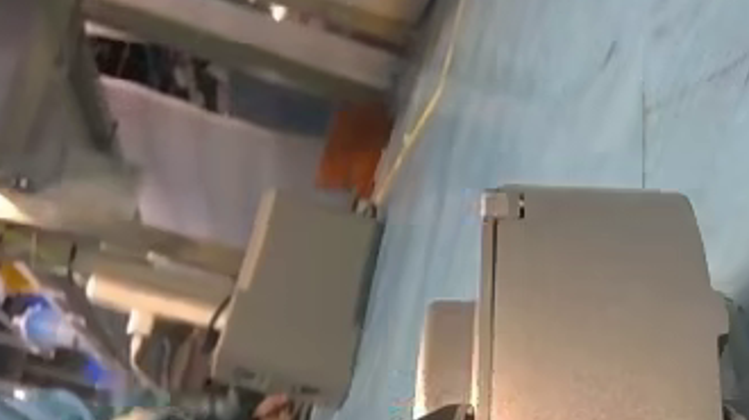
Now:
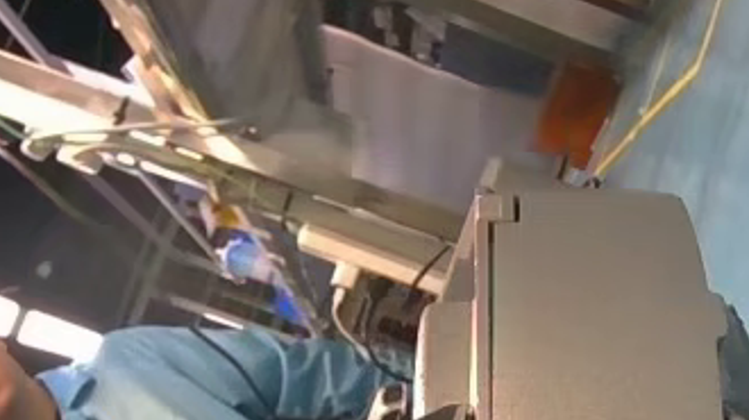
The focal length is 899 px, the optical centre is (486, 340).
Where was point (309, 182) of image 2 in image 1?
[89, 230]
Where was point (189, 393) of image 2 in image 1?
out of view
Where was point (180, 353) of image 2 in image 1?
out of view
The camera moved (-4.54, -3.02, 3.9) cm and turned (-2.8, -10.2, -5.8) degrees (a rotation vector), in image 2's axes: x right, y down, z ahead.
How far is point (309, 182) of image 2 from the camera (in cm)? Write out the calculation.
Same point in image 1: (89, 230)
Lens distortion: small
Without the rotation = (89, 230) rotated by (2.8, 10.2, 5.8) degrees = (280, 163)
Disparity in x = 280 - 309 = -29 px
Pixels from centre = 280 - 486 = -206 px
Depth = (focal length * move right - pixels from centre * move ahead) / disparity = (899 * (-4.54) - (-206) * 3.9) / (-29) = (-4081.46 - (-803.4)) / (-29) = -3278.06 / (-29) = 113.0 cm
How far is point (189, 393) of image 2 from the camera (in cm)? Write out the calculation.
Same point in image 1: out of view, so can't triangulate
Estimated depth ≈ 133.1 cm
